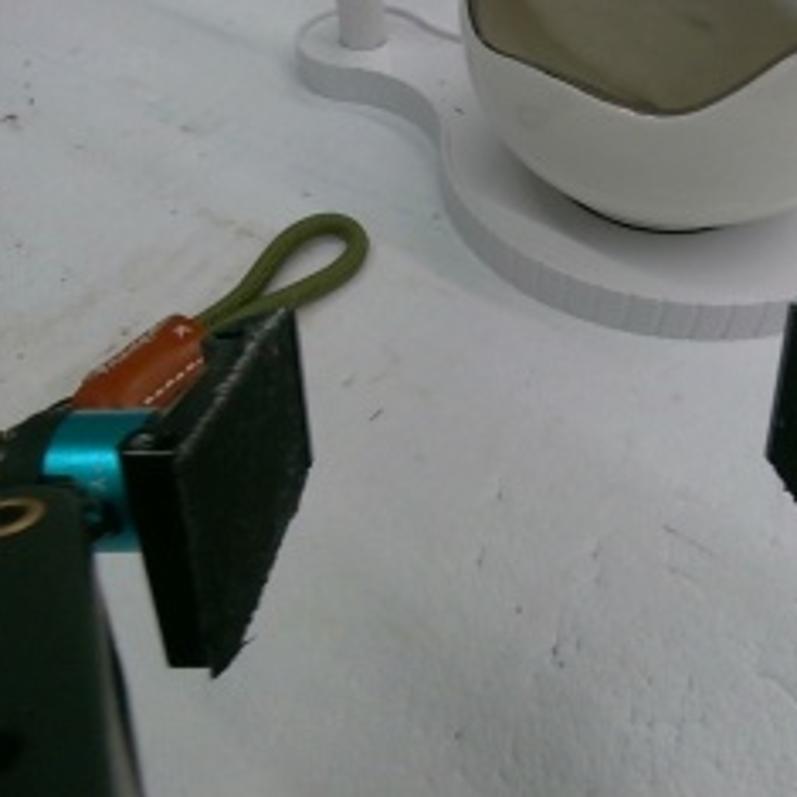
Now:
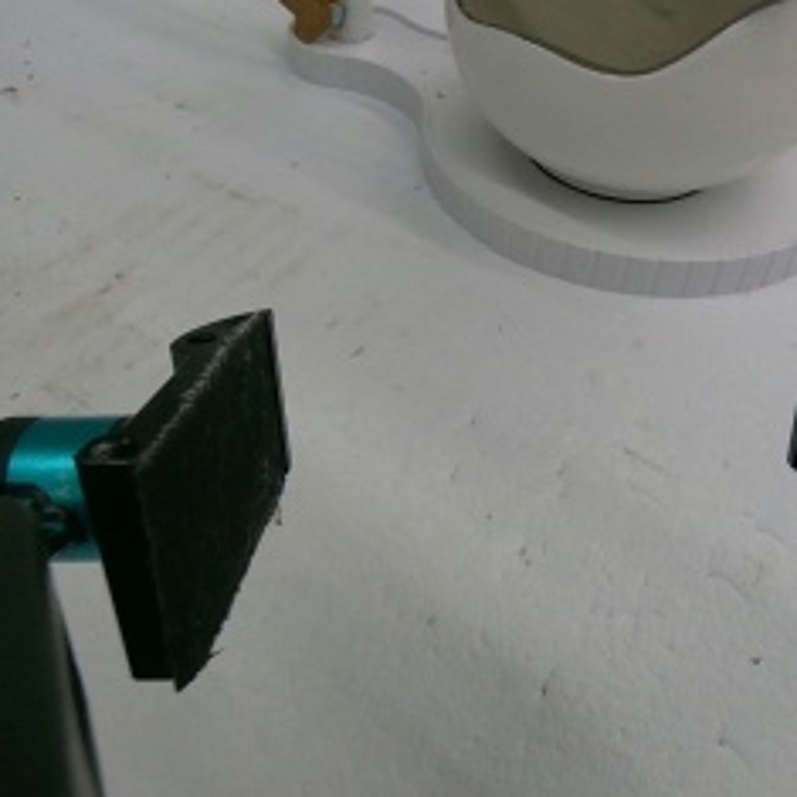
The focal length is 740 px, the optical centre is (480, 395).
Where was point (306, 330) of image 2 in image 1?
[323, 390]
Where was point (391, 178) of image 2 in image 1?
[409, 206]
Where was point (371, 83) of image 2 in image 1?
[385, 96]
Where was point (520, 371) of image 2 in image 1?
[550, 434]
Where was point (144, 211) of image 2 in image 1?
[149, 255]
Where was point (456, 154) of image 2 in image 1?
[477, 181]
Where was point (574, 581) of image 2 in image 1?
[612, 687]
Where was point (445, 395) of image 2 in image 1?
[470, 464]
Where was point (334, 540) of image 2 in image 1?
[354, 641]
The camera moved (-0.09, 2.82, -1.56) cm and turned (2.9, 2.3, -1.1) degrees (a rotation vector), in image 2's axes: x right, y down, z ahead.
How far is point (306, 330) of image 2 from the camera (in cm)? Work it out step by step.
Same point in image 1: (323, 390)
Lens distortion: small
Corrected for the turn = (323, 390) rotated by (-2.9, -2.3, 1.1) degrees = (291, 424)
Disparity in y = 424 - 330 = 94 px
Pixels from centre = 424 - 395 = 29 px
Depth = (focal length · move down - pixels from centre · move ahead) / disparity = (740 · 2.82 - 29 · (-1.56)) / 94 = (2086.8 - (-45.24)) / 94 = 2132.04 / 94 = 22.7 cm
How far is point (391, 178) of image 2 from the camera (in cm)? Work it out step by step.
Same point in image 1: (409, 206)
Lens distortion: small
Corrected for the turn = (409, 206) rotated by (-2.9, -2.3, 1.1) degrees = (383, 243)
Disparity in y = 243 - 178 = 65 px
Pixels from centre = 243 - 395 = -152 px
Depth = (focal length · move down - pixels from centre · move ahead) / disparity = (740 · 2.82 - (-152) · (-1.56)) / 65 = (2086.8 - 237.12) / 65 = 1849.68 / 65 = 28.5 cm
